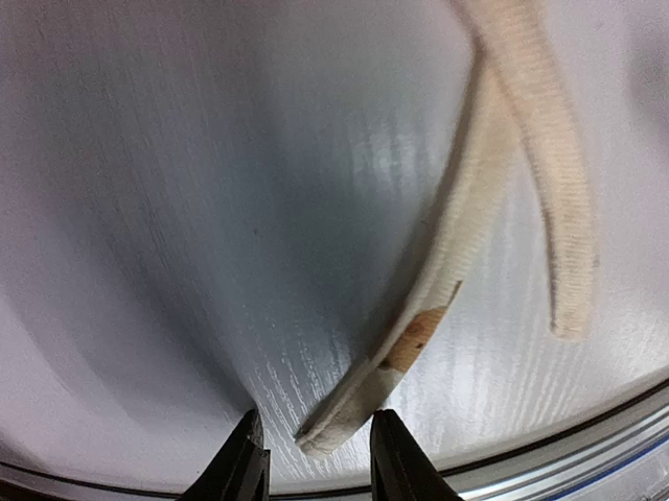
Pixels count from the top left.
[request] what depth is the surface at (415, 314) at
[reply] Looks like 7.6 centimeters.
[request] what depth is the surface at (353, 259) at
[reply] Looks like 6.9 centimeters.
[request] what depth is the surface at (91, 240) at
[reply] Looks like 6.4 centimeters.
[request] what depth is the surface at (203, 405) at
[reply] Looks like 9.1 centimeters.
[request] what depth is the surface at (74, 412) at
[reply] Looks like 9.6 centimeters.
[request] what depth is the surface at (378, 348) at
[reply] Looks like 8.1 centimeters.
